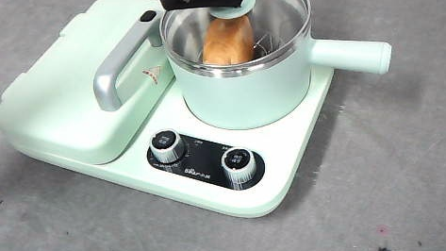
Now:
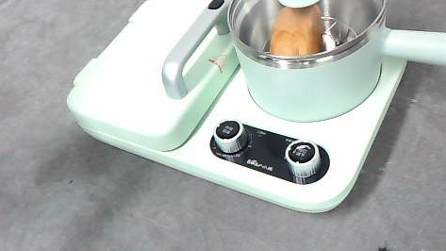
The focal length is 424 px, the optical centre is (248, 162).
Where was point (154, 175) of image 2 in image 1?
[90, 189]
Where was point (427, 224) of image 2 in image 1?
[359, 221]
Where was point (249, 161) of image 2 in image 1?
[187, 170]
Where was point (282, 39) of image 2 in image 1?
[214, 49]
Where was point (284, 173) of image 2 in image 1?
[221, 180]
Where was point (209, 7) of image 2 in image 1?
[141, 19]
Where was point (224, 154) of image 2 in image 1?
[162, 164]
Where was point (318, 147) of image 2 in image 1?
[253, 153]
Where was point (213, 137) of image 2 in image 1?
[150, 148]
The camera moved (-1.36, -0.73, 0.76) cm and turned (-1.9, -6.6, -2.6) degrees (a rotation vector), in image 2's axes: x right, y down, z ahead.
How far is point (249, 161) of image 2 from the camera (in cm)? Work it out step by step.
Same point in image 1: (187, 170)
Lens distortion: small
Corrected for the turn = (187, 170) rotated by (1.9, 6.6, 2.6) degrees = (236, 154)
Shift in x = 236 - 249 = -13 px
Pixels from centre = 236 - 248 = -12 px
Depth = (focal length * move right - pixels from centre * move ahead) / shift = (424 * (-1.36) - (-12) * 0.76) / (-13) = (-576.64 - (-9.12)) / (-13) = -567.52 / (-13) = 43.7 cm
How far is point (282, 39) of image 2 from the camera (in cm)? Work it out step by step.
Same point in image 1: (214, 49)
Lens distortion: small
Corrected for the turn = (214, 49) rotated by (1.9, 6.6, 2.6) degrees = (268, 34)
Shift in x = 268 - 282 = -14 px
Pixels from centre = 268 - 248 = 20 px
Depth = (focal length * move right - pixels from centre * move ahead) / shift = (424 * (-1.36) - 20 * 0.76) / (-14) = (-576.64 - 15.2) / (-14) = -591.84 / (-14) = 42.3 cm
